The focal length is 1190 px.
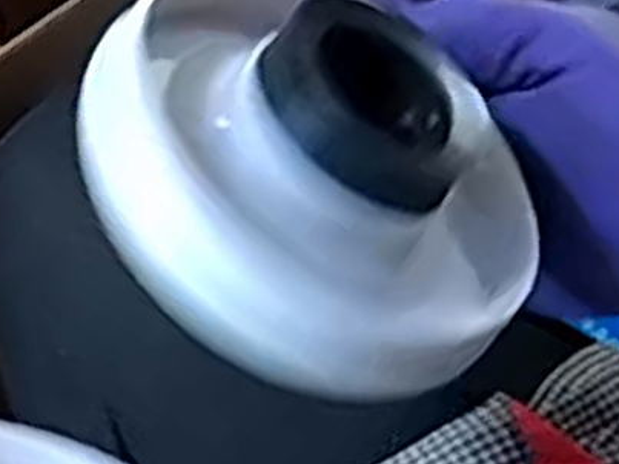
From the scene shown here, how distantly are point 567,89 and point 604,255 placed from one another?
0.164 feet

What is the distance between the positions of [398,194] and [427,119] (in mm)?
36

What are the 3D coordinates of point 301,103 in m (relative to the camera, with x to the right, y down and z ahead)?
(-0.002, -0.030, 0.283)

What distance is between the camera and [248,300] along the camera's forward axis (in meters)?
0.267

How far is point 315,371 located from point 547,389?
18.3 cm

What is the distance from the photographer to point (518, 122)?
35.3cm

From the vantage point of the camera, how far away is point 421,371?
289 mm

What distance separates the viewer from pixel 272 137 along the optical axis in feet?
0.940

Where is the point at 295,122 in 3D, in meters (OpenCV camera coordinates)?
(-0.003, -0.026, 0.283)

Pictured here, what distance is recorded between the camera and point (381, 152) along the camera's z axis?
284mm

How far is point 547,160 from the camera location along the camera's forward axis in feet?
1.145

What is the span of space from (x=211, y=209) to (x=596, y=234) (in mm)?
136

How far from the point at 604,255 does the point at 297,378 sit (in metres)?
0.120

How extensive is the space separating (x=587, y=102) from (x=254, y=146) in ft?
0.351

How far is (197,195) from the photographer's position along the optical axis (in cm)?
26.6

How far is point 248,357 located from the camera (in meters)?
0.276

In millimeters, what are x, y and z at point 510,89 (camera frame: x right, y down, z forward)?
(58, -41, 352)

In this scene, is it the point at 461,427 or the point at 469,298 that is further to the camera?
the point at 461,427

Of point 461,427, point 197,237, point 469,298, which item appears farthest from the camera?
point 461,427

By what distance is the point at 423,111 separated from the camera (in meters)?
0.316

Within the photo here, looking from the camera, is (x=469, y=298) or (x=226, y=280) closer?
(x=226, y=280)

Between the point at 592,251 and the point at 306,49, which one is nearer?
the point at 306,49

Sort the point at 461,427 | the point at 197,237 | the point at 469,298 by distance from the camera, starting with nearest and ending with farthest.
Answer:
1. the point at 197,237
2. the point at 469,298
3. the point at 461,427
